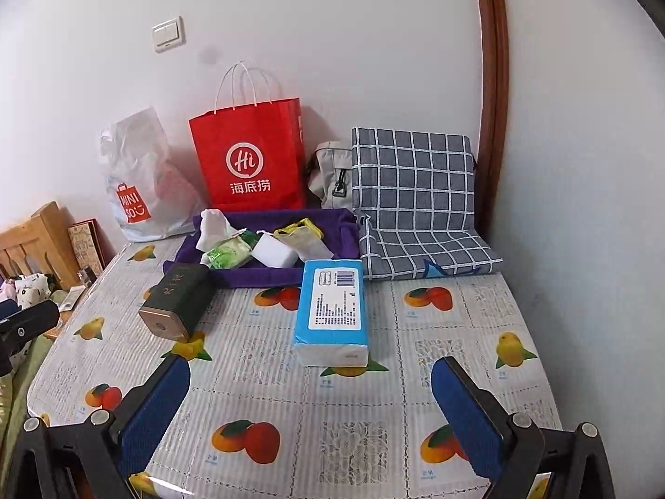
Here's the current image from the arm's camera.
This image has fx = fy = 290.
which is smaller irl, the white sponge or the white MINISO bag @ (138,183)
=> white sponge
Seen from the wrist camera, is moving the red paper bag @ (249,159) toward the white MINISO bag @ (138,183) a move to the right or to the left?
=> left
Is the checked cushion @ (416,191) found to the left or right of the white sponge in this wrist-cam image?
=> right
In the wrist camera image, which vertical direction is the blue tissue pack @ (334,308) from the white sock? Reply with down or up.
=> down
